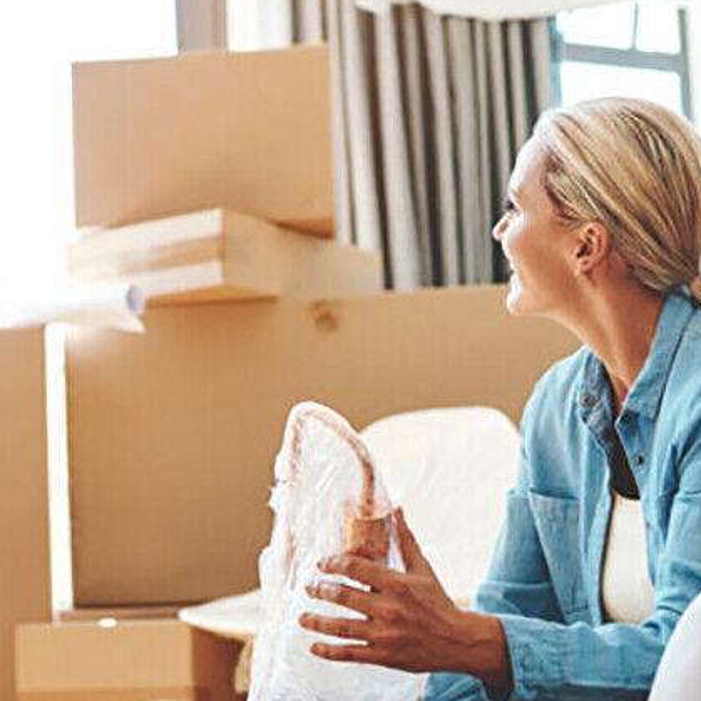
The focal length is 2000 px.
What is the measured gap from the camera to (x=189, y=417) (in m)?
2.85

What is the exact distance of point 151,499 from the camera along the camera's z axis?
9.32ft

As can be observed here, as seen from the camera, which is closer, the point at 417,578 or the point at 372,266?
the point at 417,578

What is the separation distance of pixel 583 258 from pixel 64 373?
4.92 feet

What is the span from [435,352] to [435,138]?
85 cm

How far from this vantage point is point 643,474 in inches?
56.6

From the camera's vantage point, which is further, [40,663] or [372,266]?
[372,266]

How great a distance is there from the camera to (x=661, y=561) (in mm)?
1335

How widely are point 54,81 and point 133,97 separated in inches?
32.7

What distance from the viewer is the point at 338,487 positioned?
4.61 ft

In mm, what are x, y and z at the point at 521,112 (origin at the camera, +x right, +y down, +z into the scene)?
(313, -436, 3684)

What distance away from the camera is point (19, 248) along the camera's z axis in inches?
142

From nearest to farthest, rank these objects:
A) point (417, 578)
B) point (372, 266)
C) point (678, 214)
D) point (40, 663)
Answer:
point (417, 578) → point (678, 214) → point (40, 663) → point (372, 266)

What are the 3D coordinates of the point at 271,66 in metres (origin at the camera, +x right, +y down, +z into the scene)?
(-0.11, -0.40, 2.88)

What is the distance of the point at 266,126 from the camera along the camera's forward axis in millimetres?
2870

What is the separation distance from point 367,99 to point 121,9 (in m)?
0.50

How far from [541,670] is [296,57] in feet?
5.75

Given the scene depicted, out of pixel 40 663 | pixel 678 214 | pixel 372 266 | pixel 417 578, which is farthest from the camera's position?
pixel 372 266

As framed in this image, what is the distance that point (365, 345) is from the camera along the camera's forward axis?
9.41 feet

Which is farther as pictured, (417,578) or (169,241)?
(169,241)

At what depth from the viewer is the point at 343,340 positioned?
9.41ft

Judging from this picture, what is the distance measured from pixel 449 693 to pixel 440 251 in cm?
222

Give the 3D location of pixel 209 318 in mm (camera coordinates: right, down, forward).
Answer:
(-199, -45, 2859)
